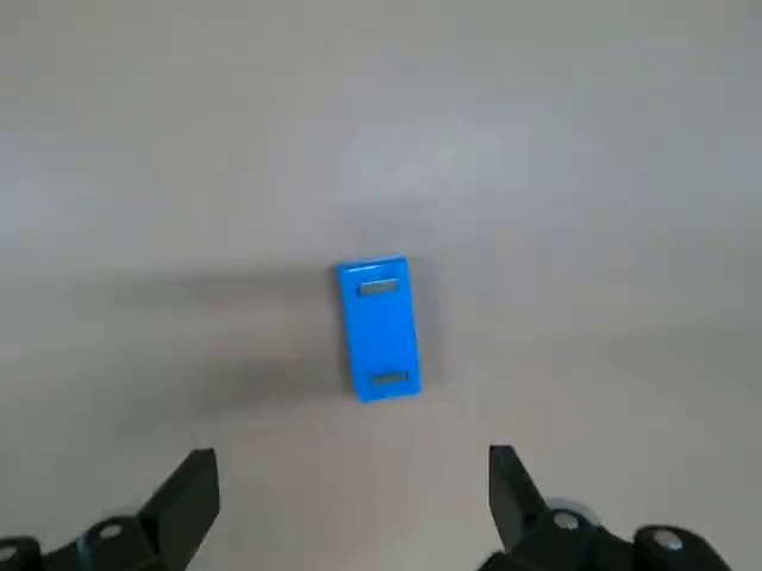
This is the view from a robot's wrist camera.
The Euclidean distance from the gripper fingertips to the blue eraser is 209mm.
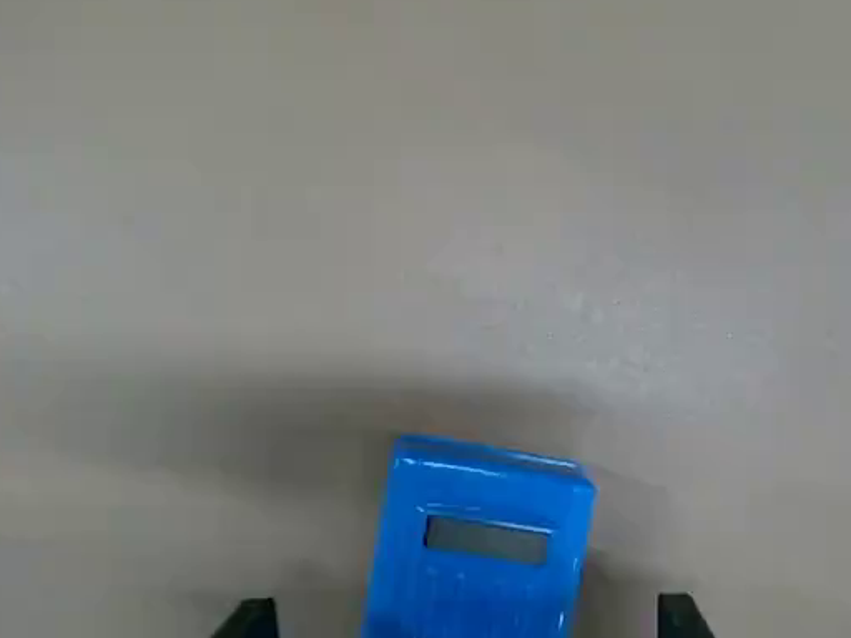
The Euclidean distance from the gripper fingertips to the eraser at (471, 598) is 4mm.
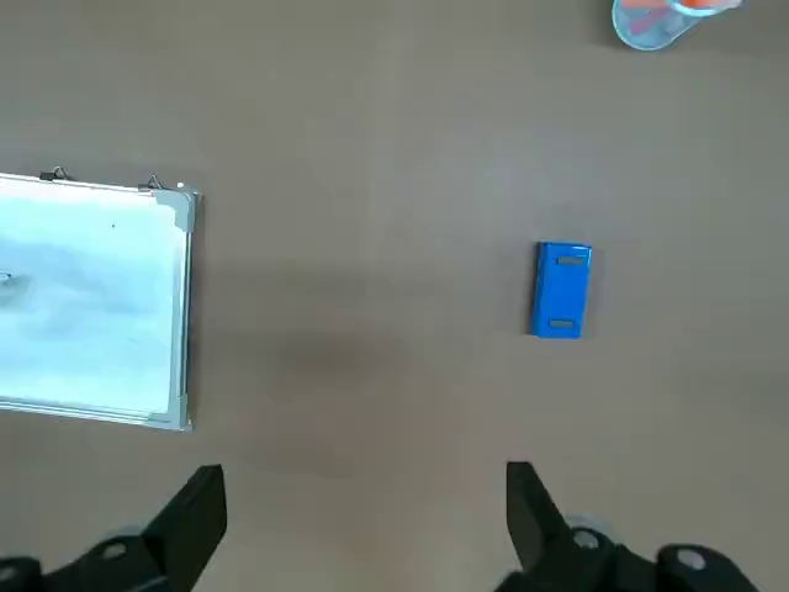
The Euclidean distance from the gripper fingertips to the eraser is 432mm.
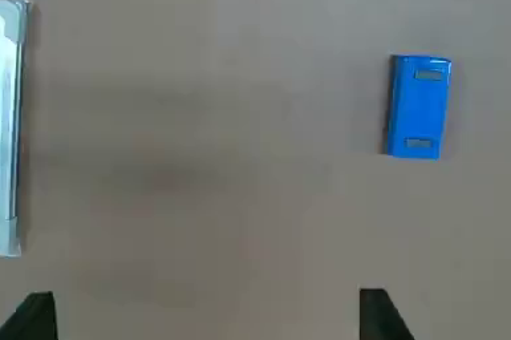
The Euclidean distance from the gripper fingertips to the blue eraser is 434mm.
